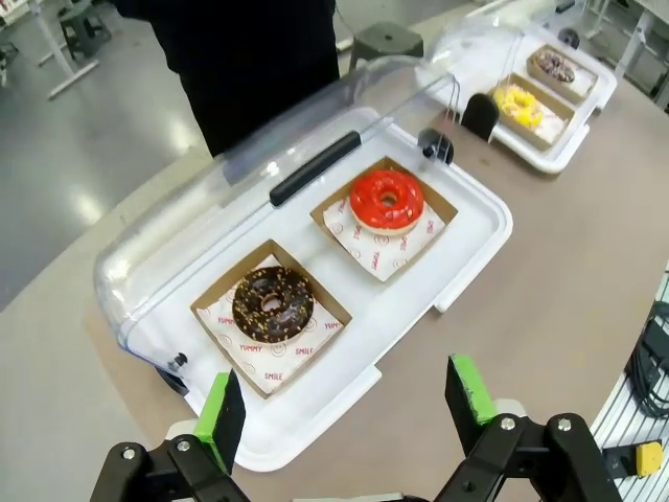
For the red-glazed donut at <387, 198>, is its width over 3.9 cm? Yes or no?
yes

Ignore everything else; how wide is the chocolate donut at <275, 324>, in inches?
I'd say 3.6 in.

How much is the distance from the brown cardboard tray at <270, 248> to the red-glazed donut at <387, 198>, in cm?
Looks like 17.0 cm.

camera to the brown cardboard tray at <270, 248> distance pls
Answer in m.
The brown cardboard tray at <270, 248> sits about 0.455 m away.

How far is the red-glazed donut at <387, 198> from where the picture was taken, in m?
It's 0.500 m away.

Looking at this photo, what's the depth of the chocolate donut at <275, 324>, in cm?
The camera is 40.4 cm from the chocolate donut at <275, 324>.

